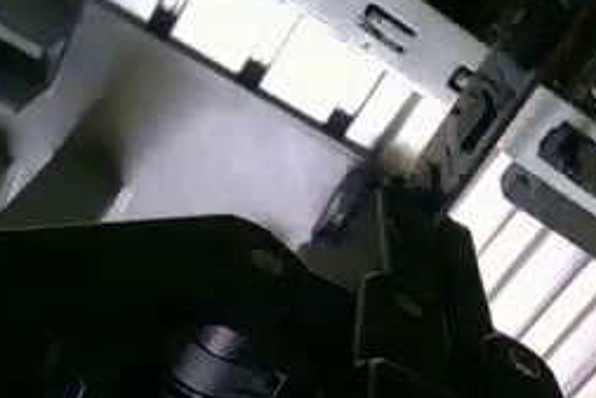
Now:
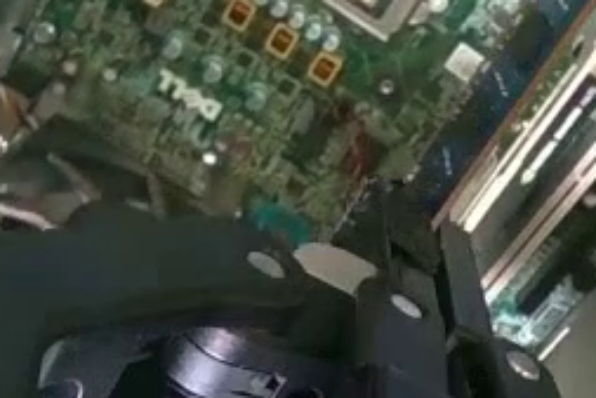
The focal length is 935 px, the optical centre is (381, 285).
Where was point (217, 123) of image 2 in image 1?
out of view
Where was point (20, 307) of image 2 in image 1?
on the gripper
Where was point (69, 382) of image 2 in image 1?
on the gripper
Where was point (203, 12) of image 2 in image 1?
out of view
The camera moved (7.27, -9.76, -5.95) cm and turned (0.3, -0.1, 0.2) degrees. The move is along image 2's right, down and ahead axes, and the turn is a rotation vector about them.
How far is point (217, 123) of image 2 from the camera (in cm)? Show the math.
In image 1: out of view, so can't triangulate
Estimated depth ≈ 36.6 cm
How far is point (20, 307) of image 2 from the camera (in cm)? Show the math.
In image 1: it moves with the camera, so can't triangulate
Estimated depth ≈ 8.3 cm
